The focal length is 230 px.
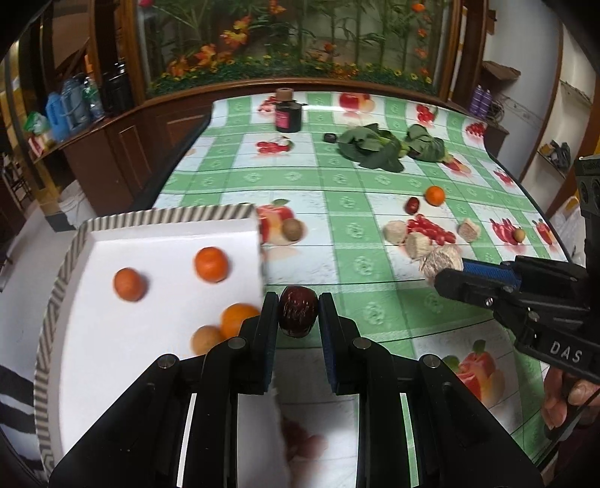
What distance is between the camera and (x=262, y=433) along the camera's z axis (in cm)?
12.1

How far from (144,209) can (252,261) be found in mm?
184

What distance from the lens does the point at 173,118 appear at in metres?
0.99

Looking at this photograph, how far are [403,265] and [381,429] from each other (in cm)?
20.5

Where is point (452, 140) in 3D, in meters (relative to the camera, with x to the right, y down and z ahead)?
(0.424, -0.287, 0.480)

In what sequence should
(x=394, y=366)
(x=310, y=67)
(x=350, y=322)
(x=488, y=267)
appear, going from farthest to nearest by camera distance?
(x=310, y=67), (x=488, y=267), (x=350, y=322), (x=394, y=366)

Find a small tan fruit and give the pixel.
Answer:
[519, 235]

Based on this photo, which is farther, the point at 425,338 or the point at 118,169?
the point at 118,169

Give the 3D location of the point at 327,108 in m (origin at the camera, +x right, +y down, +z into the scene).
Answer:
(0.072, -0.326, 0.481)

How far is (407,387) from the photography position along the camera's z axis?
63 millimetres

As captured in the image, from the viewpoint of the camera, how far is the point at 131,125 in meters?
0.90

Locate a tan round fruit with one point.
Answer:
[205, 339]

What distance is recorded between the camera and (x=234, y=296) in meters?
0.19

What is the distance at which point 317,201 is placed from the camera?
28.6 cm

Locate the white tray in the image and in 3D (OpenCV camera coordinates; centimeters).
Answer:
(157, 240), at (-15.6, -0.5, 22.5)

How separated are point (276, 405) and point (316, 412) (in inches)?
1.19

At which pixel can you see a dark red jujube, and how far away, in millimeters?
(297, 309), 112 millimeters

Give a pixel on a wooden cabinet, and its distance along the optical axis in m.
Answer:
[124,142], 0.932 m

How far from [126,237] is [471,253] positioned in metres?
0.43

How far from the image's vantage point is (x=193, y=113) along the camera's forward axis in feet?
3.28

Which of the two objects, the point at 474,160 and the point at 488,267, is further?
the point at 474,160

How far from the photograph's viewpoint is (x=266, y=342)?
0.08 m
